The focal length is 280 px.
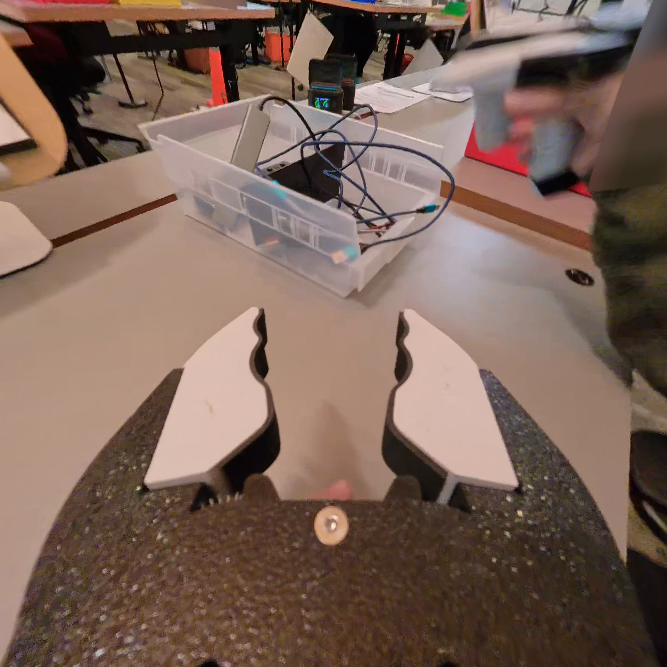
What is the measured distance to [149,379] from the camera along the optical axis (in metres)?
0.234

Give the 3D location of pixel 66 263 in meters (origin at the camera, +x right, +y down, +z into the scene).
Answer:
(-0.296, -0.077, 0.310)

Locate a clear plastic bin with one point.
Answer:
(288, 231)

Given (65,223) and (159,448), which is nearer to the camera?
(159,448)

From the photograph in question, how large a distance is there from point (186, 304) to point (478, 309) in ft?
1.039

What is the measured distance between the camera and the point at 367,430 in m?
0.222

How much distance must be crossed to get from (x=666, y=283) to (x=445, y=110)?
80.2cm

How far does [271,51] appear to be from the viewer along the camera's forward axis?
13.953 ft

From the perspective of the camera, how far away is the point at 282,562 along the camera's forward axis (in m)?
0.045

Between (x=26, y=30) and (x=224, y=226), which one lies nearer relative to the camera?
(x=224, y=226)

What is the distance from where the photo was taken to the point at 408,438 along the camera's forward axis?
6.8cm

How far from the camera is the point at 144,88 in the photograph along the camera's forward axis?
3016 millimetres

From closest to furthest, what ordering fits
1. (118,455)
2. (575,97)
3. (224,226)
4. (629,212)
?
(118,455) → (575,97) → (629,212) → (224,226)

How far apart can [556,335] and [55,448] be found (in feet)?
1.488

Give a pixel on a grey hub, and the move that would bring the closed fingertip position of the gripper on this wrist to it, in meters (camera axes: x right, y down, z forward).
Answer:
[250, 140], offset (-0.100, -0.223, 0.195)

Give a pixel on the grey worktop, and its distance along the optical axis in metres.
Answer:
(108, 324), 0.265 metres

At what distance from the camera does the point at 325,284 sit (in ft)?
1.028

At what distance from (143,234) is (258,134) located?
0.189m

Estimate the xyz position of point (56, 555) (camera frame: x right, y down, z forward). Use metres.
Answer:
(-0.048, 0.038, 0.048)

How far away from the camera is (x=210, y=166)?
0.919ft
